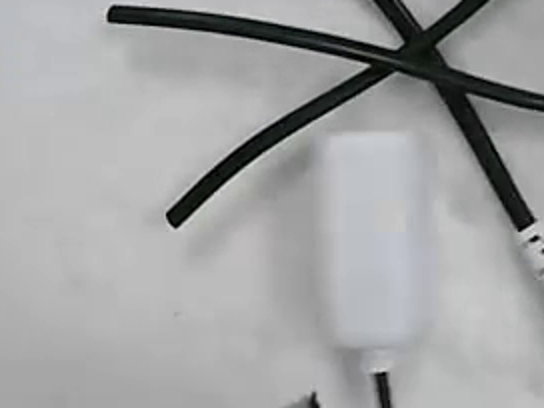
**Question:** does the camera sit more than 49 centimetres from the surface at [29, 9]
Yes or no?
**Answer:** no

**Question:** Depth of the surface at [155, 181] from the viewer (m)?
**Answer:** Depth: 0.240 metres.

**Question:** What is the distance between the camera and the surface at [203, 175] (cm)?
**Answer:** Around 23.6 centimetres.

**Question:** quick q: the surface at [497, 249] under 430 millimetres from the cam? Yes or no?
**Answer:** yes

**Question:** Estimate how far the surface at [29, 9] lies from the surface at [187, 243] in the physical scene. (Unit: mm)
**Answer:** 72 millimetres or so.

